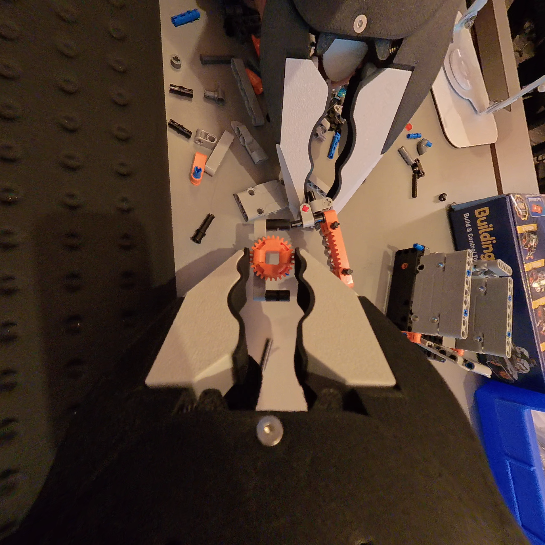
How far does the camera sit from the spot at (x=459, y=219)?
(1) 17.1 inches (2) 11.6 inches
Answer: 2
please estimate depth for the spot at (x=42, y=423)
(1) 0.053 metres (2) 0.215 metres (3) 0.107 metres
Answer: 3
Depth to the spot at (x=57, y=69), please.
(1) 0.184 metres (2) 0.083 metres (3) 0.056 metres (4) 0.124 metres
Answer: 4
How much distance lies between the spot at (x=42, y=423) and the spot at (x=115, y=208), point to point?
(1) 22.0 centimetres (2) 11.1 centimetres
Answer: 2
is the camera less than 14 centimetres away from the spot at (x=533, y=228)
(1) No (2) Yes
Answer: 1
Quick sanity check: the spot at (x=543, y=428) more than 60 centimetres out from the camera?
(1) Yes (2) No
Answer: 2
